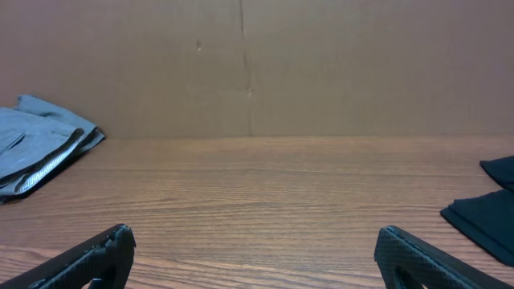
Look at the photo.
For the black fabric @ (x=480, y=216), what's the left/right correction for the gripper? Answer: Right 29.4 centimetres
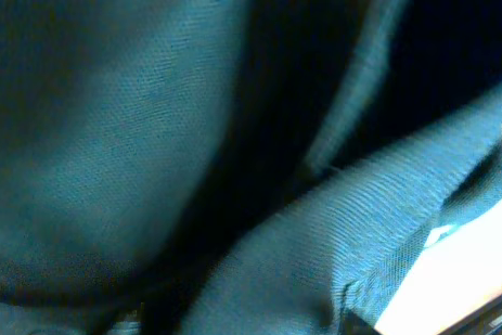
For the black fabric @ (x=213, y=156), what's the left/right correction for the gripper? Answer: Left 1.0 centimetres
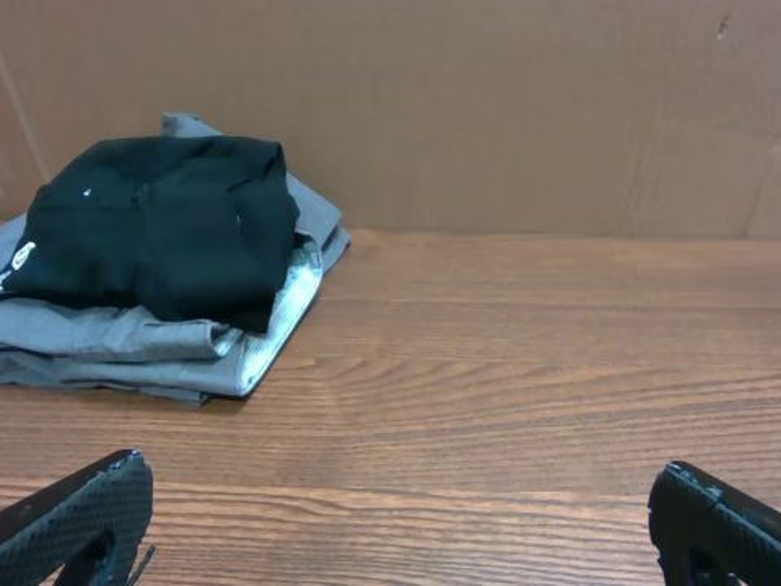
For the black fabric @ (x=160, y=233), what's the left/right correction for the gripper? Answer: Left 17.5 centimetres
